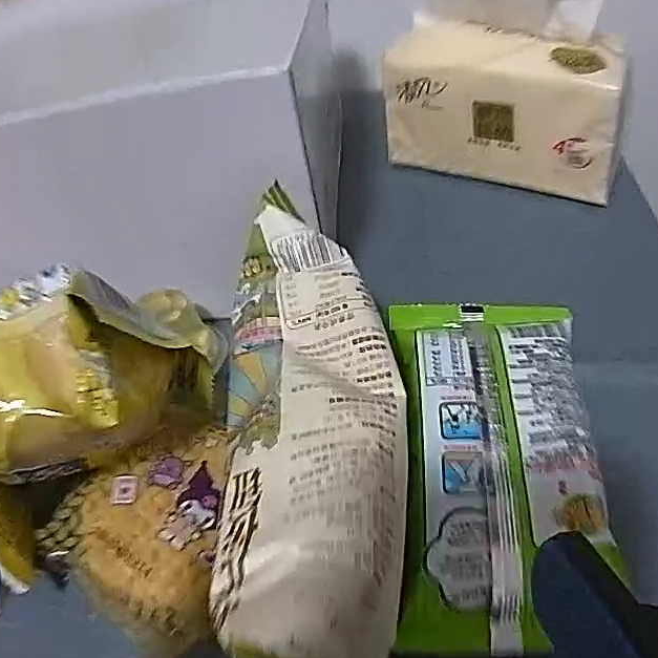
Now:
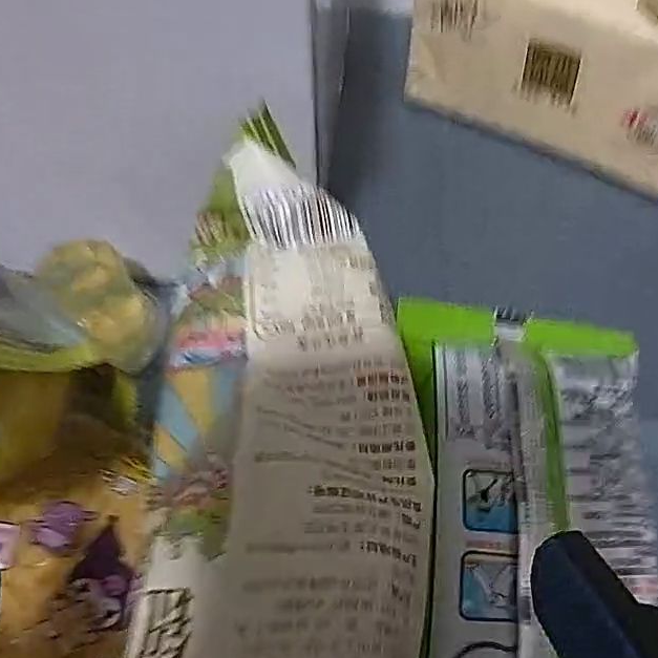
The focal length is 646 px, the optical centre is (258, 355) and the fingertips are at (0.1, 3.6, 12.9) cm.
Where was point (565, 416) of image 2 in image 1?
[512, 362]
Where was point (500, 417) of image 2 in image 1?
[463, 368]
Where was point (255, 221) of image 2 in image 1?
[279, 257]
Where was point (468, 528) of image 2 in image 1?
[445, 438]
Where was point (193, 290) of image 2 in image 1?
[243, 307]
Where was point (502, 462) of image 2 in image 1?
[466, 396]
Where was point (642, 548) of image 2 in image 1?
[575, 439]
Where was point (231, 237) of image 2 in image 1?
[265, 270]
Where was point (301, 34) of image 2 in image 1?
[294, 131]
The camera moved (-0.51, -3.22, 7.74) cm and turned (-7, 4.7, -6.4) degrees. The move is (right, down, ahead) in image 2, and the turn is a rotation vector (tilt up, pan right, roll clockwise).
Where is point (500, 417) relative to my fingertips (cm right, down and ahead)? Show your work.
In image 1: (463, 368)
Lens distortion: large, but it has little effect on this depth
With the camera's turn undone = (463, 368) rotated by (7, -4.7, 6.4) degrees = (408, 309)
Disparity in y = 309 - 417 = -108 px
Pixels from centre = 309 - 355 = -46 px
Depth = (focal length · move down - pixels from centre · move ahead) / disparity = (646 · (-3.22) - (-46) · 7.74) / (-108) = (-2080.12 - (-356.04)) / (-108) = -1724.08 / (-108) = 16.0 cm
Right of the camera ≈ 6.3 cm
Down from the camera ≈ 1.6 cm
Offset = (right, down, depth) - fingertips = (6.3, 1.6, 16.0) - (0.1, 3.6, 12.9) = (6.2, -2.0, 3.1) cm
Would the fingertips close on that exact spot? no
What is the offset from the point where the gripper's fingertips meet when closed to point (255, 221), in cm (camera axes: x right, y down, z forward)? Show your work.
In image 1: (279, 257)
Lens distortion: small
With the camera's turn undone = (279, 257) rotated by (7, -4.7, 6.4) degrees = (241, 175)
Disparity in y = 175 - 221 = -46 px
Pixels from centre = 175 - 355 = -180 px
Depth = (focal length · move down - pixels from centre · move ahead) / disparity = (646 · (-3.22) - (-180) · 7.74) / (-46) = (-2080.12 - (-1393.2)) / (-46) = -686.92 / (-46) = 14.9 cm
Right of the camera = (x - centre x) · depth / focal length = (255 - 258) · 14.9 / 646 = -0.1 cm
Down from the camera = (y - centre y) · depth / focal length = (221 - 355) · 14.9 / 646 = -3.1 cm
Offset = (right, down, depth) - fingertips = (-0.1, -3.1, 14.9) - (0.1, 3.6, 12.9) = (-0.2, -6.7, 2.0) cm
Would the fingertips close on that exact spot? no
